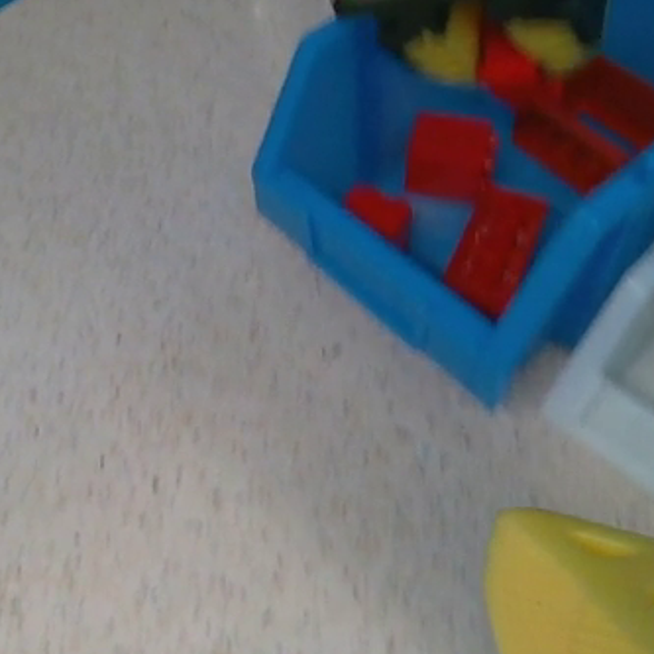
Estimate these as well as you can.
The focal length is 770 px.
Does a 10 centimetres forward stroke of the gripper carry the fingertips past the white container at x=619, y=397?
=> No
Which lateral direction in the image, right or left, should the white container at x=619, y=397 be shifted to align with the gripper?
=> left
